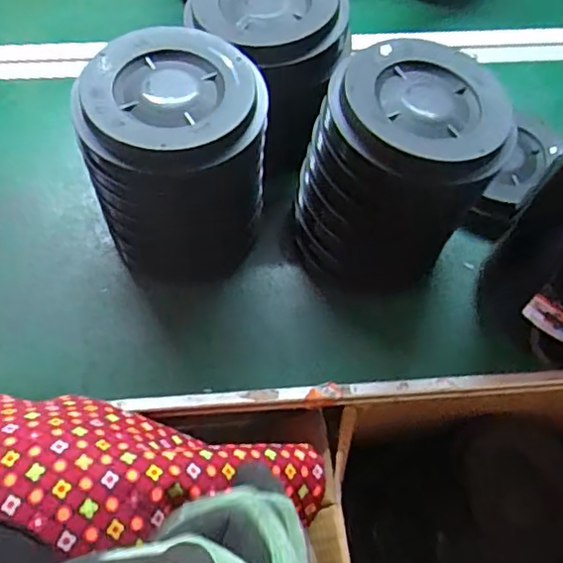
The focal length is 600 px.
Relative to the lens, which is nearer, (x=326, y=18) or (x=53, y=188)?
(x=326, y=18)

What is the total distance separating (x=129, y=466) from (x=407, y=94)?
0.919ft

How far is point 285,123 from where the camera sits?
50.1 cm

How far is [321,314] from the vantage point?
464mm

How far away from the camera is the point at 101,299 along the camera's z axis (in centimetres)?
46.0

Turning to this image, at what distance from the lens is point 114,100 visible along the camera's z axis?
37.2cm

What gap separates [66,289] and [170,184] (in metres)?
0.146

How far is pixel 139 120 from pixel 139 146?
28 mm

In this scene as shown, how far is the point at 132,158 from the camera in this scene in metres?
0.354

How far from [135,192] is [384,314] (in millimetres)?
211

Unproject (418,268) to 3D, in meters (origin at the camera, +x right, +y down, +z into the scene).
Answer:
(0.109, -0.011, 0.472)

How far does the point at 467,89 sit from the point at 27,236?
35.5 centimetres

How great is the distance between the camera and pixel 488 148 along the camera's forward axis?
1.172ft

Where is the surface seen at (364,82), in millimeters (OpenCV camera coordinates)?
(52, -125, 375)

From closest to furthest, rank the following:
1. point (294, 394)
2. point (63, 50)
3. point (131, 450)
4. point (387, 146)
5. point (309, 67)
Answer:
1. point (131, 450)
2. point (387, 146)
3. point (294, 394)
4. point (309, 67)
5. point (63, 50)

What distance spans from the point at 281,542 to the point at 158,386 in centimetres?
23.1

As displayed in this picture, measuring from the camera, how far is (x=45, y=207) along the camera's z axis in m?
0.499

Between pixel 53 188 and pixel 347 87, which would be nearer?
pixel 347 87

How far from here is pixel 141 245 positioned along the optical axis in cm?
43.6

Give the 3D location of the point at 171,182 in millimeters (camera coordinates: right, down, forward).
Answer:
(-69, -62, 375)

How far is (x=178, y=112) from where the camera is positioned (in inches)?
14.83

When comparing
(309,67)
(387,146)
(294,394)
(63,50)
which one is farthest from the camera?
(63,50)

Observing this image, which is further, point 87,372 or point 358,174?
point 87,372
